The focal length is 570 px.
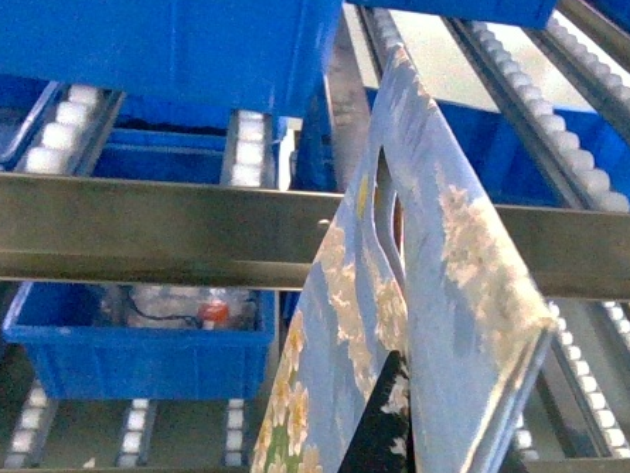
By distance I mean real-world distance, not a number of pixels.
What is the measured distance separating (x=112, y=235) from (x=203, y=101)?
6.40 inches

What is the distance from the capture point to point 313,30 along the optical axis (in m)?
0.467

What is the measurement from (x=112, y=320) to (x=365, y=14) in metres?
0.649

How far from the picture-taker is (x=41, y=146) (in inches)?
17.28

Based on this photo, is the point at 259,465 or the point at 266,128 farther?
the point at 266,128

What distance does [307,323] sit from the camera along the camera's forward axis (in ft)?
0.611

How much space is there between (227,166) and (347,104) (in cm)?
14.7

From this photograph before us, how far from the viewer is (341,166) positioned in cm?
47.7

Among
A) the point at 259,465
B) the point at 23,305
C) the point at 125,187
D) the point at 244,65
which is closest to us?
the point at 259,465

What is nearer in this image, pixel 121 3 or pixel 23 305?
pixel 121 3

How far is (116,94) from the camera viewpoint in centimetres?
53.3

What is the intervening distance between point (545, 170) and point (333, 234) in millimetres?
453

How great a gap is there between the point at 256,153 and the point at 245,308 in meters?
0.589

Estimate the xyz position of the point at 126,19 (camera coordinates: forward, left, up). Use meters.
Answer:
(0.462, 0.147, 0.171)

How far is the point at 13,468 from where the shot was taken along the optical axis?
81.8 cm

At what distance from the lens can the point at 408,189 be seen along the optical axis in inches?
4.46

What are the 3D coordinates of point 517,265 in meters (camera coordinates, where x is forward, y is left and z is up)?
(0.068, -0.025, -0.004)

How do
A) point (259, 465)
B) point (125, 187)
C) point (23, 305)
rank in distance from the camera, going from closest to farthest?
point (259, 465)
point (125, 187)
point (23, 305)

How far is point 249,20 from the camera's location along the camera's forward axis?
461mm

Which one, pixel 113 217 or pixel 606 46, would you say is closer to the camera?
pixel 113 217

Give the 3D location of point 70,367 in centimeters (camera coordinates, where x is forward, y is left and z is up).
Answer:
(82.5, 34.3, -18.5)

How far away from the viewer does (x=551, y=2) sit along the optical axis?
32.76 inches
